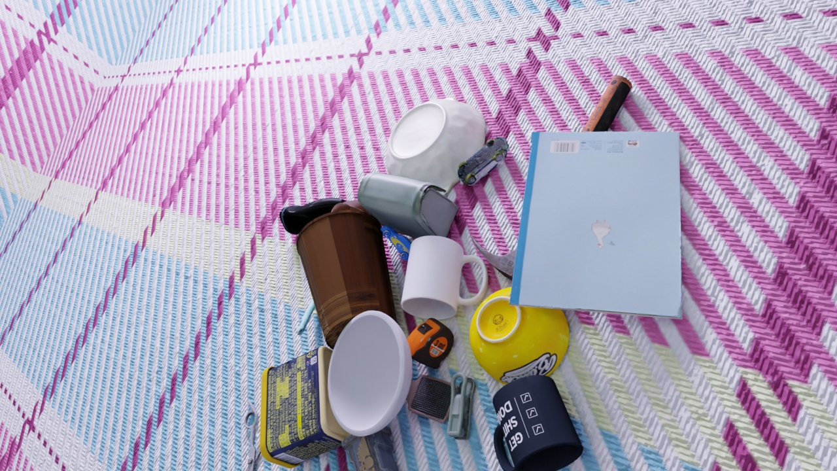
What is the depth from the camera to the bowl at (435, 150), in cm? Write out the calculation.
Opposite edges: (452, 97), (422, 181)
Actual size across the view ≈ 14.4 cm
Apparent size = √((452 - 422)² + (181 - 97)²) = 89 px
Focal length ≈ 600 px
Depth = focal length × actual size / apparent size = 600 × 14.4 / 89 = 97.1 cm
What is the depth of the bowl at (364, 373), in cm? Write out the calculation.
Opposite edges: (368, 310), (368, 435)
Actual size across the view ≈ 15.4 cm
Apparent size = 435 - 310 = 125 px
Depth = focal length × actual size / apparent size = 600 × 15.4 / 125 = 73.9 cm
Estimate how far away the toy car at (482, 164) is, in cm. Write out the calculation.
Opposite edges: (460, 180), (507, 141)
Actual size across the view ≈ 9.1 cm
Apparent size = √((507 - 460)² + (180 - 141)²) = 61 px
Depth = focal length × actual size / apparent size = 600 × 9.1 / 61 = 89.5 cm
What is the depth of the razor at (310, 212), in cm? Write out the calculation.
Opposite edges: (289, 232), (338, 198)
Actual size across the view ≈ 10.7 cm
Apparent size = √((338 - 289)² + (232 - 198)²) = 60 px
Depth = focal length × actual size / apparent size = 600 × 10.7 / 60 = 107.0 cm
